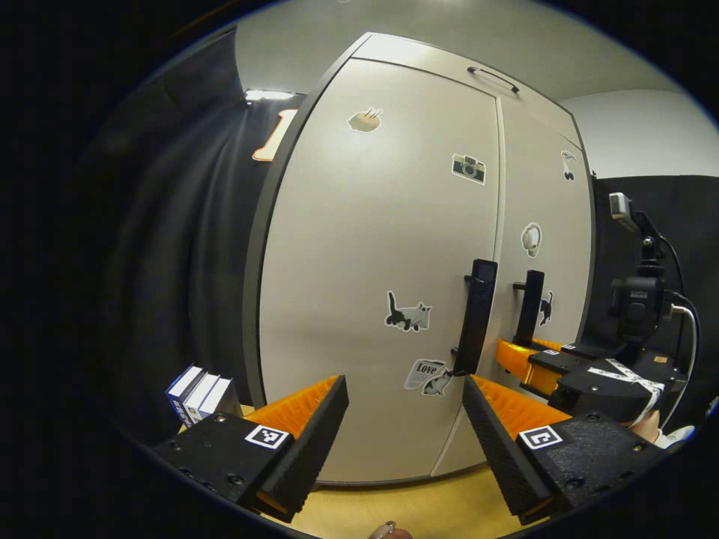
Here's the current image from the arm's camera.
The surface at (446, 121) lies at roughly 238 mm from the camera.
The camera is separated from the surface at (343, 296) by 230 mm.
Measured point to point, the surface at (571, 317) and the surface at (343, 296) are 374 mm apart.
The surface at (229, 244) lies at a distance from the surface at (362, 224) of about 699 mm.
